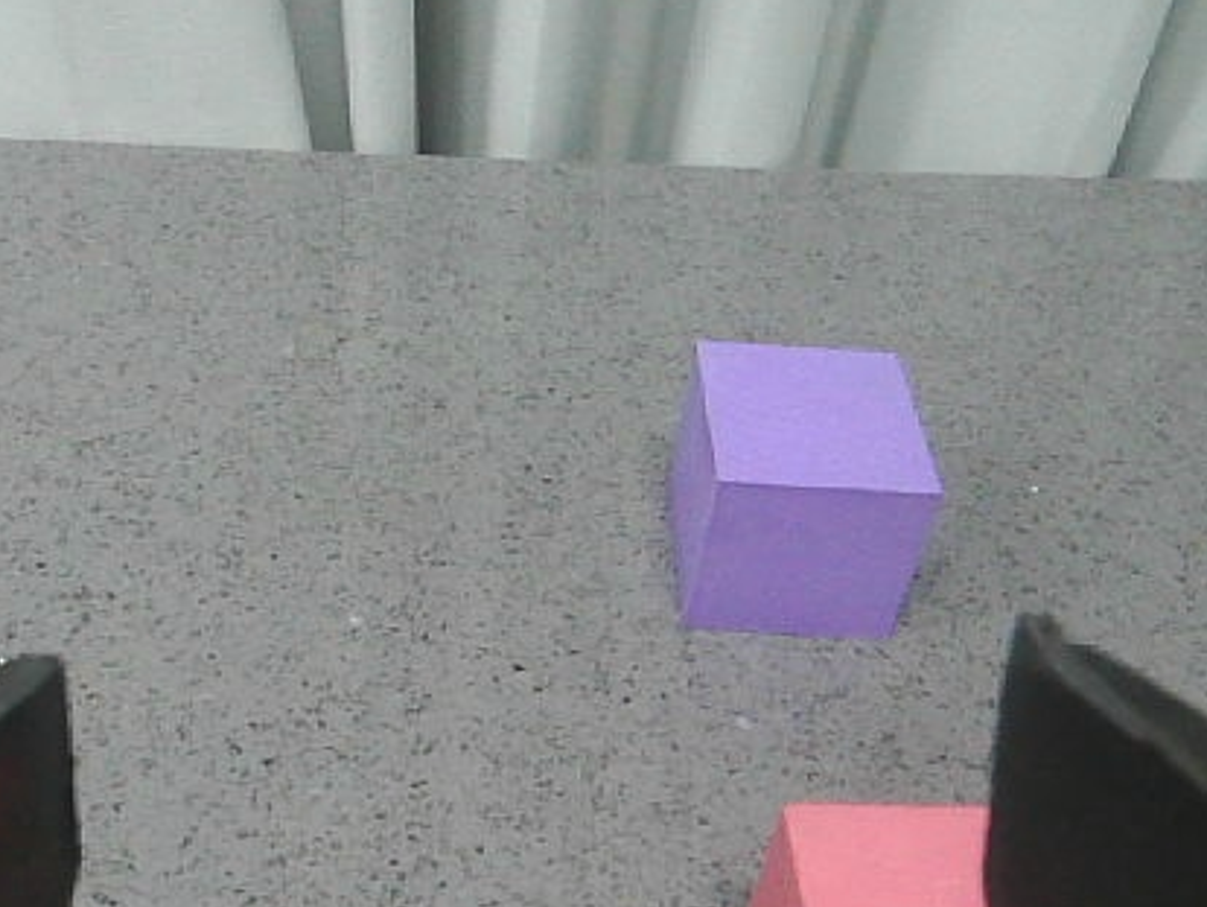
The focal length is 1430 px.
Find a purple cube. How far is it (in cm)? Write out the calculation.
Position in the image: (806, 482)
Edge pixels: (796, 634), (814, 349)
Size in pixels = √((814 - 796)² + (634 - 349)²) = 286 px
Physical size ≈ 8.3 cm
Depth = focal length × physical size / size in pixels = 1430 × 8.3 / 286 = 41.5 cm
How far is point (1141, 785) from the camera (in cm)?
8.7
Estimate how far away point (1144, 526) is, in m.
0.46
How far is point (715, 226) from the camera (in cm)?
57.7
